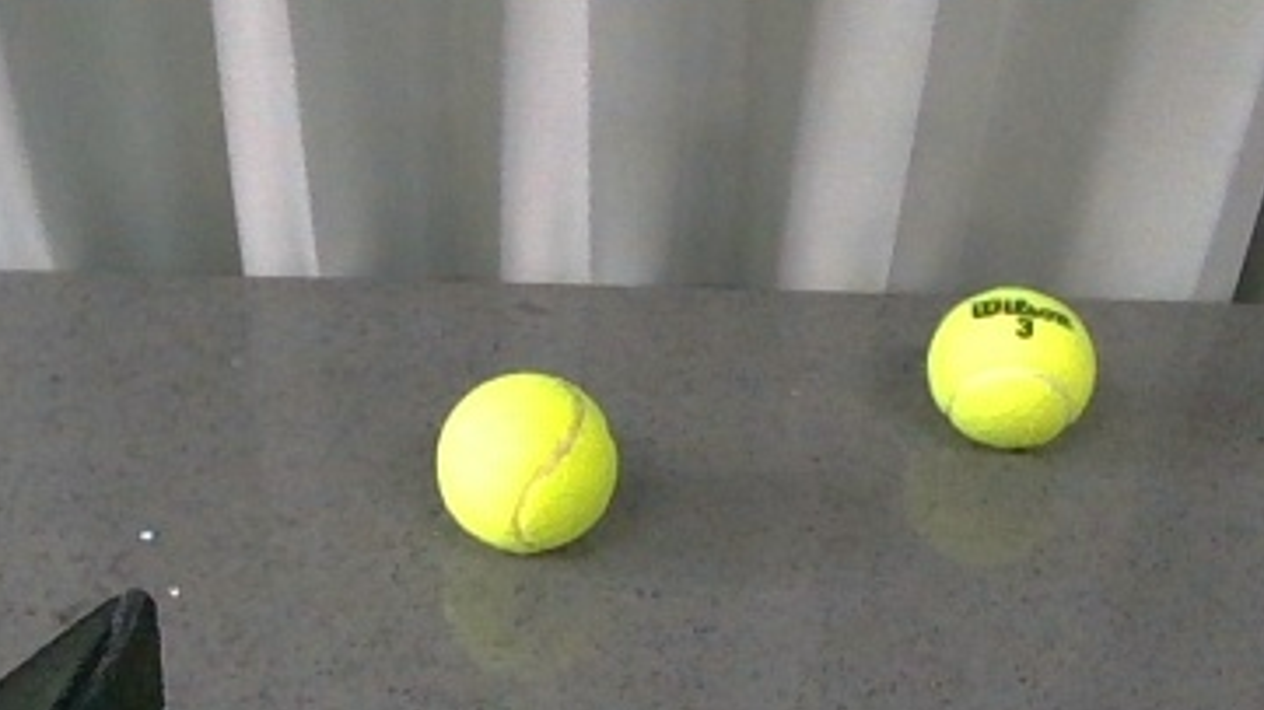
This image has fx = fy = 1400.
Could you estimate how far the smaller-looking ball @ (1010, 348) is from the camera?
[A] 57.3 cm [B] 38.9 cm [C] 26.4 cm
[A] 57.3 cm

The smaller-looking ball @ (1010, 348): how wide?
[A] 11.2 cm [B] 6.7 cm
[B] 6.7 cm

